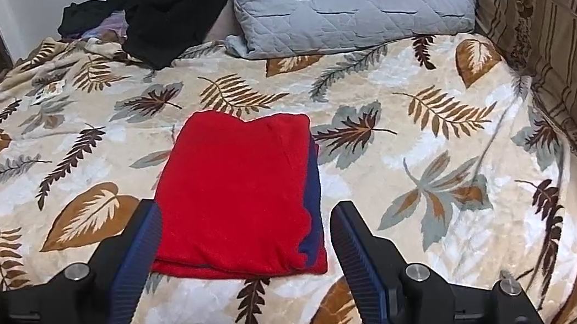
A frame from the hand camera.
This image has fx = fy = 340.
farther from viewpoint the red garment vs the slippery blanket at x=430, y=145 = slippery blanket
the red garment measured width (inches) = 7.6
Euclidean the red garment at x=243, y=195–the slippery blanket (inches) = 11.4
